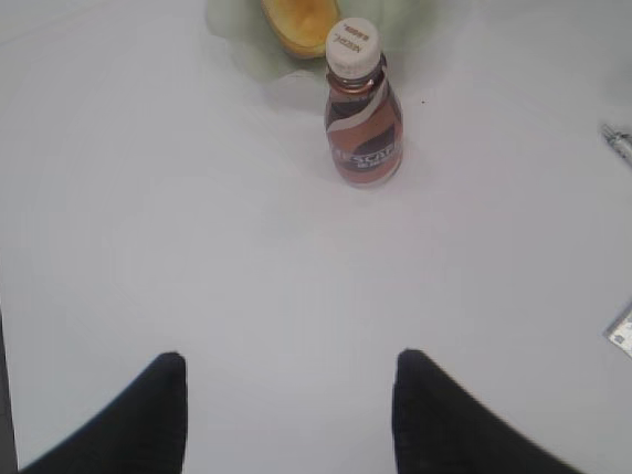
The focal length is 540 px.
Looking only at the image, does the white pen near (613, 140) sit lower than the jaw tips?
no
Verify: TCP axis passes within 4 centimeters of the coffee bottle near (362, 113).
no
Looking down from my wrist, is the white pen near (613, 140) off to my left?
no
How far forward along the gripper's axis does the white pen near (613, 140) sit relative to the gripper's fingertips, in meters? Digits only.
0.330
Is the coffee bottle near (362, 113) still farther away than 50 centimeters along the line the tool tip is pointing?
no
